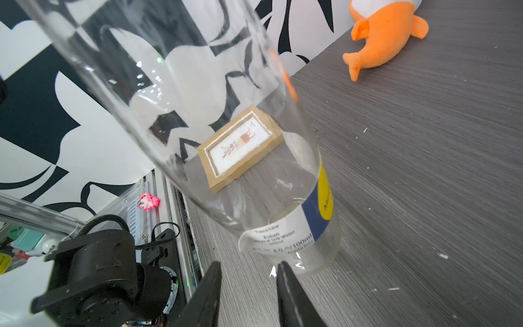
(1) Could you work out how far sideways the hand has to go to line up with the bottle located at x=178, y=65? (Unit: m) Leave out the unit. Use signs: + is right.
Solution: -0.028
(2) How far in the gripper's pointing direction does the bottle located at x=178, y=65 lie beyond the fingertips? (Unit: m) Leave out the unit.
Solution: 0.013
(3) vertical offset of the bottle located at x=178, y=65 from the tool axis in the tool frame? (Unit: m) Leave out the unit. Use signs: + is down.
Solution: -0.088
